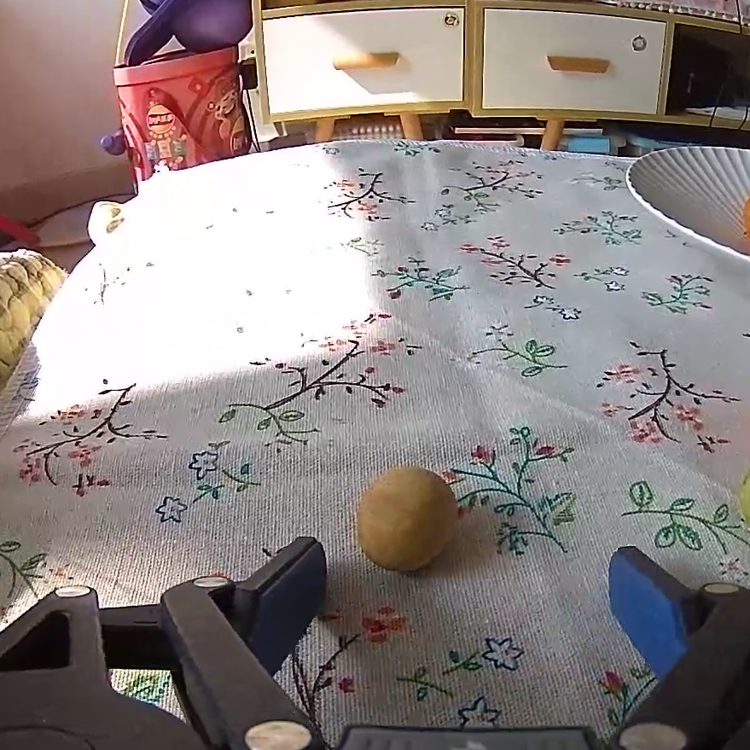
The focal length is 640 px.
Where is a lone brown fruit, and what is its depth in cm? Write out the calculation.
Position in the image: (406, 518)
Opposite edges: (402, 572), (411, 466)
Apparent size = √((411 − 402)² + (572 − 466)²) = 106 px
Real size ≈ 2.7 cm
Depth = focal length × real size / apparent size = 640 × 2.7 / 106 = 16.3 cm
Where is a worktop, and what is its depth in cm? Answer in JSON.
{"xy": [282, 354], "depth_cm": 23.3}
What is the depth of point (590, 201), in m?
0.374
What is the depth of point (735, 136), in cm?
127.2
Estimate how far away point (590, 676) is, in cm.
13.9
